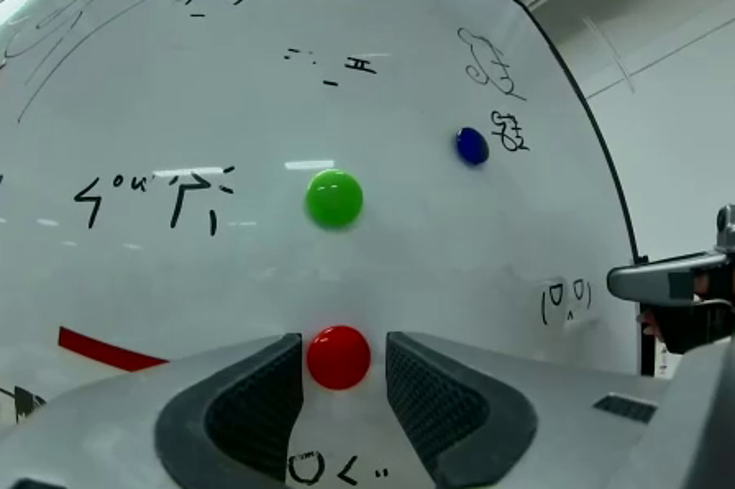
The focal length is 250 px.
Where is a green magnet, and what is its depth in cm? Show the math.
Location: (333, 201)
Endpoints: (304, 199), (363, 199)
Apparent span = 363 - 304 = 59 px
True span ≈ 3.1 cm
Depth = focal length · true span / apparent span = 250 · 3.1 / 59 = 13.1 cm
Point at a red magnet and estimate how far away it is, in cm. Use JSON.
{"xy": [342, 358], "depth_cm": 10.7}
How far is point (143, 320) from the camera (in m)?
0.09
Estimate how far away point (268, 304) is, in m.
0.11
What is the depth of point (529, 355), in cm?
13.9
